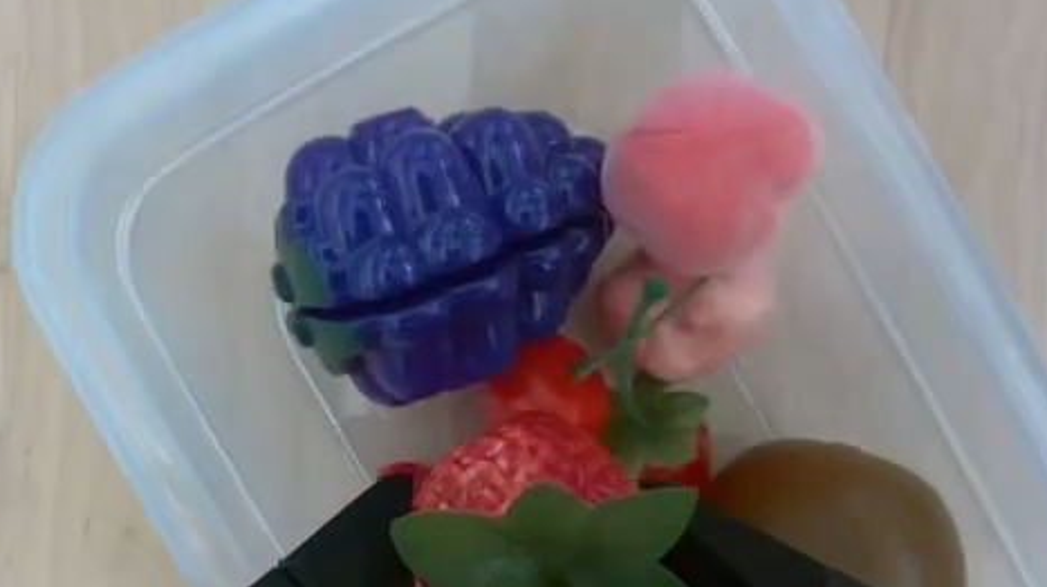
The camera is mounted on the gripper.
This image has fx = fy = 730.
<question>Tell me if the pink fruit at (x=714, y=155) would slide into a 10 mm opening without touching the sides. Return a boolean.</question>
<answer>false</answer>
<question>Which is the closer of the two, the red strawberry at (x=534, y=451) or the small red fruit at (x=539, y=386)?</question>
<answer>the red strawberry</answer>
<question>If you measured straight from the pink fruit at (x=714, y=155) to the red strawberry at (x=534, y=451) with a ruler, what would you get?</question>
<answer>53 mm</answer>
